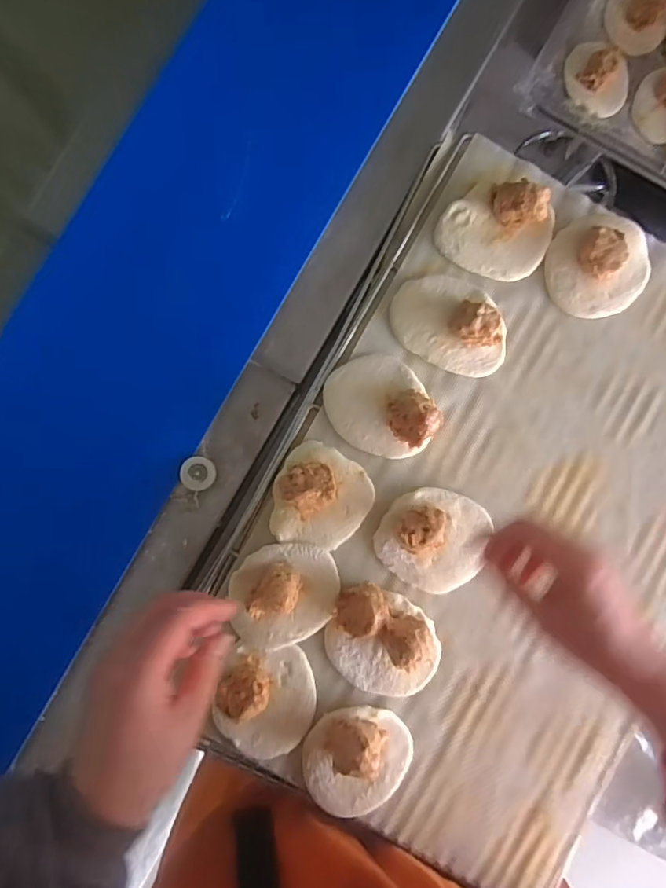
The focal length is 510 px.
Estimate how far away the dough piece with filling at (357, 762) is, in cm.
42.9
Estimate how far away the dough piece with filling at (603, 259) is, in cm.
46.4
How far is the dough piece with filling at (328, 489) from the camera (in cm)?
43.6
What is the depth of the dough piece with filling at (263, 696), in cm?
42.6
